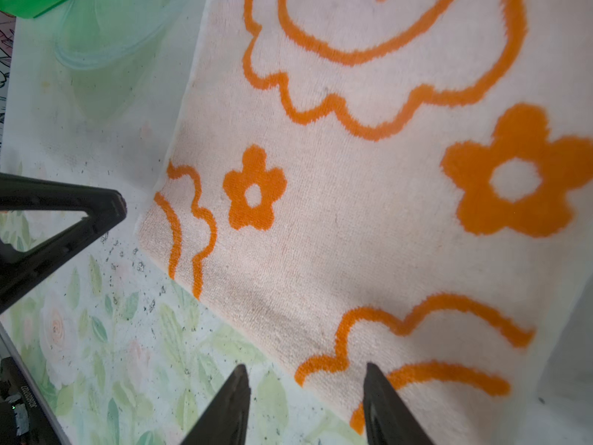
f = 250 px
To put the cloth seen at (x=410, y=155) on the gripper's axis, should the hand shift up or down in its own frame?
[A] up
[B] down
A
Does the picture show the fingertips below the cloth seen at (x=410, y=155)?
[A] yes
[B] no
A
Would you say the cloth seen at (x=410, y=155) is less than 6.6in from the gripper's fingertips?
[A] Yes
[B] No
A
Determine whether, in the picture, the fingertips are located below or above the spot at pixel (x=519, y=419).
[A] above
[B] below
A
